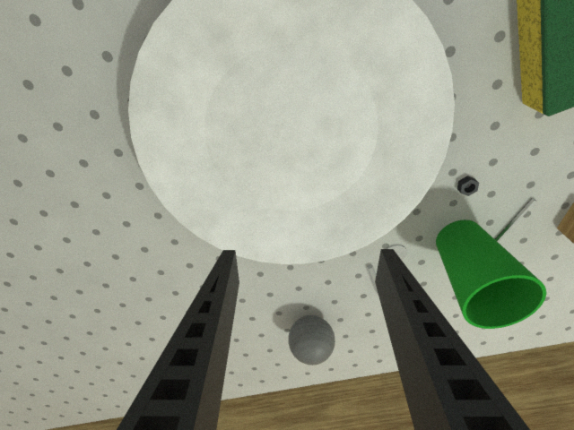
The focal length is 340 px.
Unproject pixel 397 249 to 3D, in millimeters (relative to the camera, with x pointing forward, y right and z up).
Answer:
(377, 123, -38)

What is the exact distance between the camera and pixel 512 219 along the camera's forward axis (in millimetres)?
356

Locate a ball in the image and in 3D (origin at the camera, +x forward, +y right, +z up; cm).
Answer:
(311, 339), at (39.6, 2.9, -14.6)

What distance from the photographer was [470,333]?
468mm

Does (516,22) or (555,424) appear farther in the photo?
(555,424)

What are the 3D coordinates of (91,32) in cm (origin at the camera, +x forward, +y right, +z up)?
(25.5, -14.7, 13.7)

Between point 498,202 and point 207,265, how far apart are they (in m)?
0.32

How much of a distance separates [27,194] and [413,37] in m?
0.38

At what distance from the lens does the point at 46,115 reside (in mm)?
290

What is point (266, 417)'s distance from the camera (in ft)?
2.35

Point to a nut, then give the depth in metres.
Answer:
[469,189], 0.331 metres

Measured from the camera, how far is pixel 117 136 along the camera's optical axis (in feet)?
0.99

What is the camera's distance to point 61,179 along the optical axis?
326 mm

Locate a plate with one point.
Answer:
[291,121]

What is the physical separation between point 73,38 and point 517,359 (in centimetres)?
84.8

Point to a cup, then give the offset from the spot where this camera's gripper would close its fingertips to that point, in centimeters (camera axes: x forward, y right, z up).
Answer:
[482, 268], offset (17.2, 16.2, -2.8)

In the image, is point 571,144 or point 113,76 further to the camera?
point 571,144

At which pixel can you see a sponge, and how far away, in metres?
(546, 54), 0.235 metres

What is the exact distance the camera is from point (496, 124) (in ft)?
0.98

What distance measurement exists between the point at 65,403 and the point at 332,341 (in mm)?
480

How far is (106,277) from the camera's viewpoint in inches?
15.75

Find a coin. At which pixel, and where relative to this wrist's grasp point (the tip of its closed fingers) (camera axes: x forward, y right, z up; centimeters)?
[399,250], offset (25.6, 11.8, -2.1)

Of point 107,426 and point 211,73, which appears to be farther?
point 107,426
